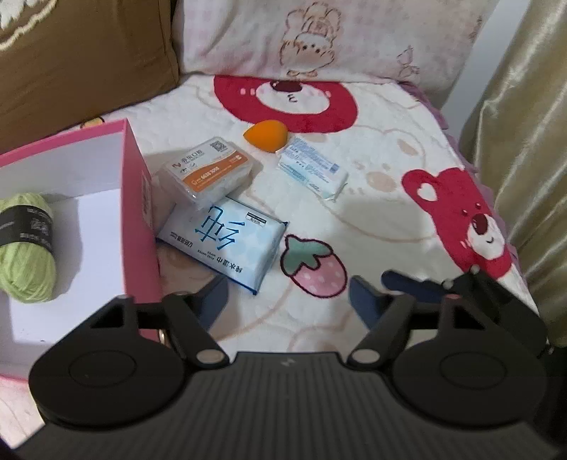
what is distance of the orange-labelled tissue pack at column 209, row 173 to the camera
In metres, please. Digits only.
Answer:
0.251
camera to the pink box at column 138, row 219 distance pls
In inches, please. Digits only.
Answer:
7.6
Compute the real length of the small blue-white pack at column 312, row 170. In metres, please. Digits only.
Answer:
0.086
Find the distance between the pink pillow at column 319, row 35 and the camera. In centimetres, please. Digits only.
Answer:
33.4
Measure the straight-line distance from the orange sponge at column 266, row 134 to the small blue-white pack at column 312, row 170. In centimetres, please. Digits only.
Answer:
7.0
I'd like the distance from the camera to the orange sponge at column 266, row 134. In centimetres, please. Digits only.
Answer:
30.5
